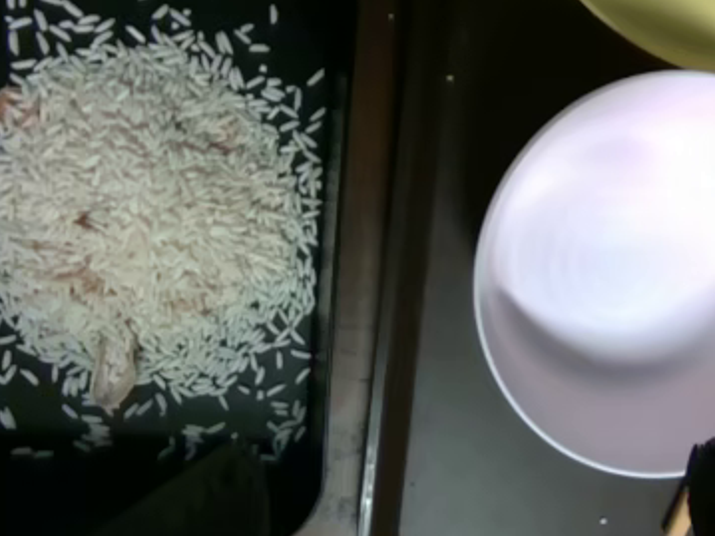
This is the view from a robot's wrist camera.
How far does the camera sit from the spot at pixel x=377, y=256 in meters? Answer in a sentence.

The depth is 0.224 m.

Tell me how far into the scene the spot at pixel x=234, y=427 sits, measured from the camera. (Unit: meters) Tell me briefly.

Depth: 0.235 m.

The spot at pixel x=496, y=295 from the spot at pixel x=100, y=258, distance in meters? Tell me briefly.

Just about 0.128 m.

How far is the spot at pixel x=496, y=295 from where the picture was taken in meters? Tell me briefly.

Estimated at 0.213 m.

